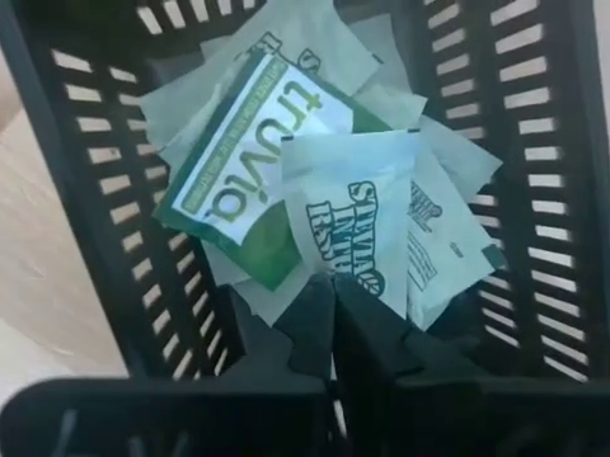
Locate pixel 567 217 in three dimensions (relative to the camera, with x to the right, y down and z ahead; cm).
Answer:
(6.4, -0.3, 10.2)

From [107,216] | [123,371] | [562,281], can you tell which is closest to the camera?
[107,216]

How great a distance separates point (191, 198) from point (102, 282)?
3.1cm

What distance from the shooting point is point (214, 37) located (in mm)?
119

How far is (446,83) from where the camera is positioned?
0.416 ft

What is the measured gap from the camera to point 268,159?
0.338 feet

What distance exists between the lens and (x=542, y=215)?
0.109 metres

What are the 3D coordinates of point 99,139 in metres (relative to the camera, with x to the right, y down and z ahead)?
(-0.047, -0.020, 0.092)

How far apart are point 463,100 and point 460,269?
1.96 inches

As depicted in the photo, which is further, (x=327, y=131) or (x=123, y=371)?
(x=123, y=371)

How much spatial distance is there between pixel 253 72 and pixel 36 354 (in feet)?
0.398

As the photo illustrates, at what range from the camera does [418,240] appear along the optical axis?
11.1 cm

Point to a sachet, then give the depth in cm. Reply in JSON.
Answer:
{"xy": [350, 217], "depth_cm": 10.1}

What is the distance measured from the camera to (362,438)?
78 millimetres

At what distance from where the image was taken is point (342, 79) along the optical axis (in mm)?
107

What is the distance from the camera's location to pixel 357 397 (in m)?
0.081

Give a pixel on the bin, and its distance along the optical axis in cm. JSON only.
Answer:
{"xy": [64, 178], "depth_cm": 7.9}

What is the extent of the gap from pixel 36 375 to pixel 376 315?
0.419 ft

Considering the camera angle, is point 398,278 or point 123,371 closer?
point 398,278
